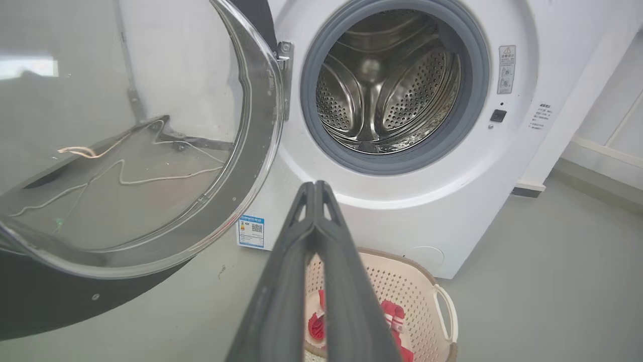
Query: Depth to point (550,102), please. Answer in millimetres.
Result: 419 millimeters.
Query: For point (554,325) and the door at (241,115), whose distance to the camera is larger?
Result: Point (554,325).
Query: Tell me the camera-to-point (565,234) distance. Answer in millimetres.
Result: 962 millimeters.
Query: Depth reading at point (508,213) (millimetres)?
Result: 1042 millimeters.
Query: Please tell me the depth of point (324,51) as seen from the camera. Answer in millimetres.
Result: 435 millimeters.
